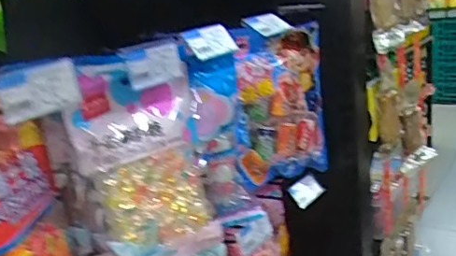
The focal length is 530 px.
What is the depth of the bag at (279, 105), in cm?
91.9
